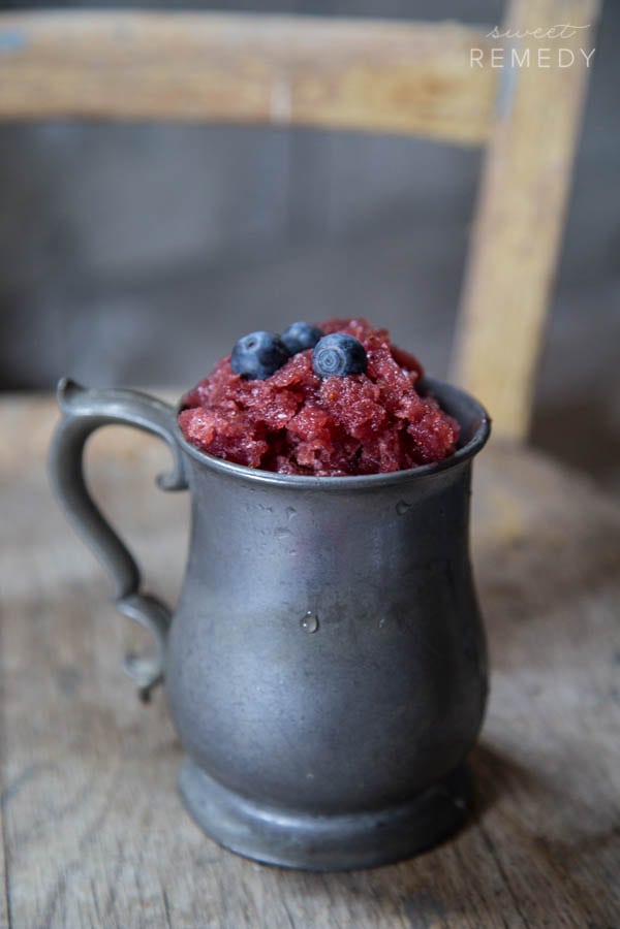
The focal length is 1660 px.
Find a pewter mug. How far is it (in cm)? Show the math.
Location: (306, 639)
Endpoints: (132, 391), (417, 850)
Apparent size = √((417 - 132)² + (850 - 391)²) = 540 px
Real size ≈ 14.2 cm
Distance = focal length · real size / apparent size = 1660 · 14.2 / 540 = 43.7 cm
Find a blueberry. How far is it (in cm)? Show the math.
Location: (258, 355)
Endpoints: (230, 364), (285, 347)
Apparent size = √((285 - 230)² + (364 - 347)²) = 58 px
Real size ≈ 1.5 cm
Distance = focal length · real size / apparent size = 1660 · 1.5 / 58 = 42.9 cm
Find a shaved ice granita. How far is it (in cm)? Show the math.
Location: (319, 404)
Endpoints: (183, 397), (458, 424)
Apparent size = √((458 - 183)² + (424 - 397)²) = 276 px
Real size ≈ 7.1 cm
Distance = focal length · real size / apparent size = 1660 · 7.1 / 276 = 42.7 cm
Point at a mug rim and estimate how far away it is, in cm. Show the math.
Location: (354, 478)
Endpoints: (187, 453), (488, 435)
Apparent size = √((488 - 187)² + (453 - 435)²) = 302 px
Real size ≈ 7.5 cm
Distance = focal length · real size / apparent size = 1660 · 7.5 / 302 = 41.2 cm
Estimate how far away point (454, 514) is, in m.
0.436
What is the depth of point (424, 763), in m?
0.443
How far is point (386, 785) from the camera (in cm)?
44.1
